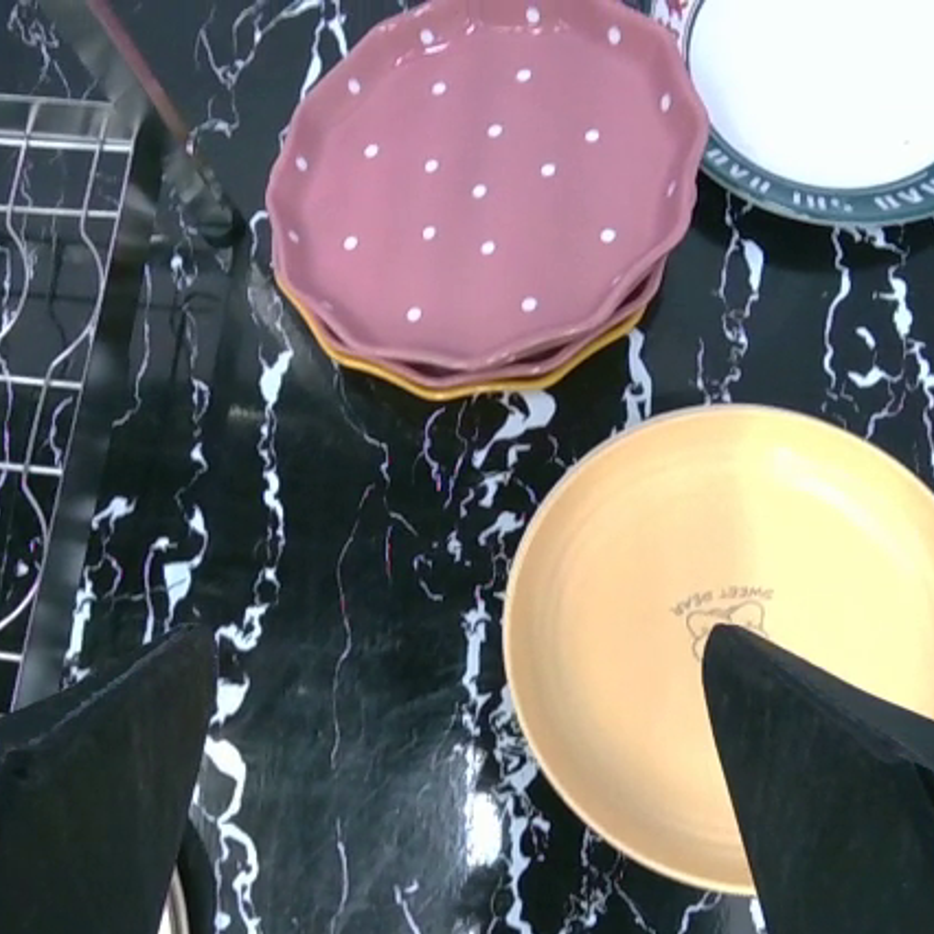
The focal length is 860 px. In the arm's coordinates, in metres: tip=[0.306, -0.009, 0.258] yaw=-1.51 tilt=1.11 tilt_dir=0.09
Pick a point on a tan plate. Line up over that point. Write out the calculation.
Tan plate: at (753, 516)
Going straight down, the gripper lands at: (501, 705)
Error right in the image: about 0.114 m
Error up in the image: about 0.080 m
Image right, in the arm's axes = (cos(yaw), sin(yaw)) = (cos(-1.51), sin(-1.51)) = (0.061, -0.998)
Image up, in the arm's axes = (-sin(yaw), cos(yaw)) = (0.998, 0.061)
Move = error right * image right + error up * image up = 0.114 * (0.061, -0.998) + 0.080 * (0.998, 0.061) = (0.087, -0.109) m
Target = tip + move = (0.306, -0.009) + (0.087, -0.109) = (0.393, -0.118) m
Length of the move = sqrt(0.087^2 + (-0.109)^2) = 0.139 m
Lined up already (within 0.02 m)? 0.139 >= 0.02, so no
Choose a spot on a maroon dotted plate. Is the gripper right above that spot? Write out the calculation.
Maroon dotted plate: at (485, 176)
Going straight down, the gripper lands at: (501, 705)
Error right in the image: about -0.001 m
Error up in the image: about 0.231 m
Image right, in the arm's axes = (cos(yaw), sin(yaw)) = (cos(-1.51), sin(-1.51)) = (0.061, -0.998)
Image up, in the arm's axes = (-sin(yaw), cos(yaw)) = (0.998, 0.061)
Move = error right * image right + error up * image up = -0.001 * (0.061, -0.998) + 0.231 * (0.998, 0.061) = (0.230, 0.015) m
Target = tip + move = (0.306, -0.009) + (0.230, 0.015) = (0.536, 0.006) m
Length of the move = sqrt(0.230^2 + 0.015^2) = 0.230 m
Lined up (within 0.02 m)? 0.230 >= 0.02, so no
